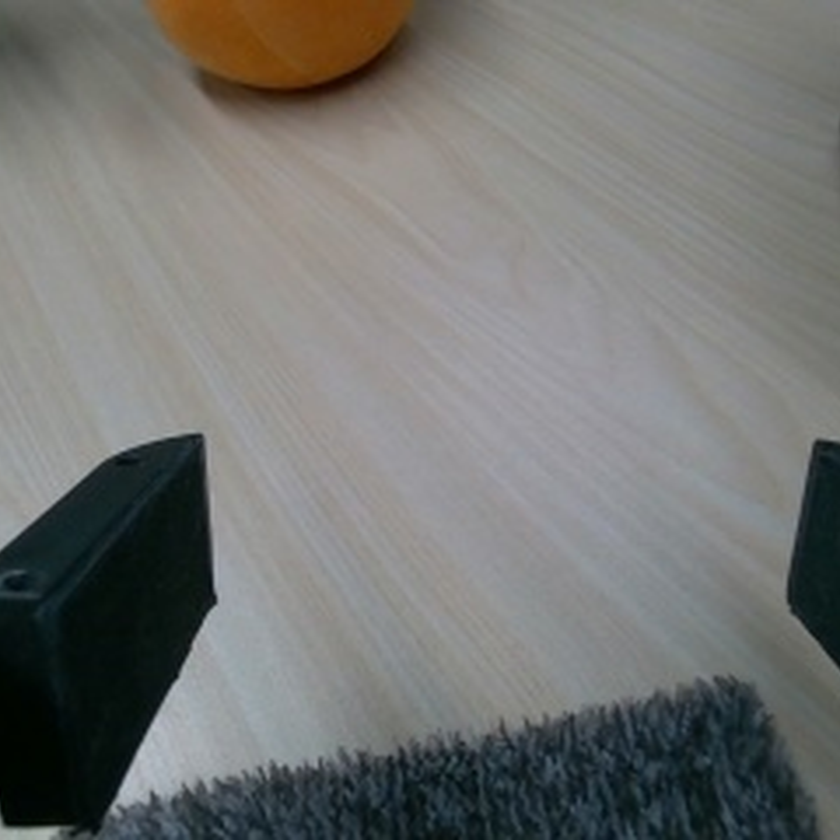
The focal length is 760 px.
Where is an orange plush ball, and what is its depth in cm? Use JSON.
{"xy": [281, 43], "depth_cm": 29.9}
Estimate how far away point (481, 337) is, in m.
0.228
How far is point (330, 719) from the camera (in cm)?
16.0
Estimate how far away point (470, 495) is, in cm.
19.3
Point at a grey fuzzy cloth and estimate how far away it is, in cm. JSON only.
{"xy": [666, 764], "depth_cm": 13.5}
